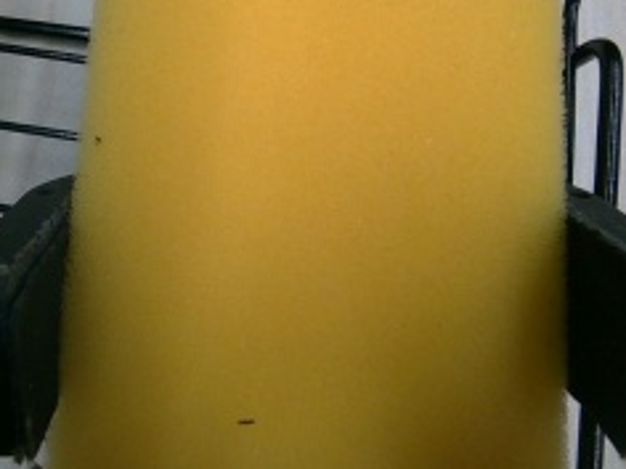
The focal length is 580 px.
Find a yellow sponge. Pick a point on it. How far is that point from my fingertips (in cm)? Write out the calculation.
Where the fingertips would meet: at (304, 205), depth ~ 11.2 cm
Yellow sponge: at (316, 319), depth ~ 7.6 cm
Forward = object depth - fingertip depth = 7.6 - 11.2 = -3.6 cm
Right of the fingertips ~ -0.2 cm
Down from the fingertips ~ 1.3 cm
Total distance = sqrt(forward**2 + right**2 + down**2) = sqrt((-3.6)**2 + (-0.2)**2 + 1.3**2) = 3.8 cm
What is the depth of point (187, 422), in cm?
7.5
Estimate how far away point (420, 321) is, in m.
0.076
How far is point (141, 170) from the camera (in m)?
0.077
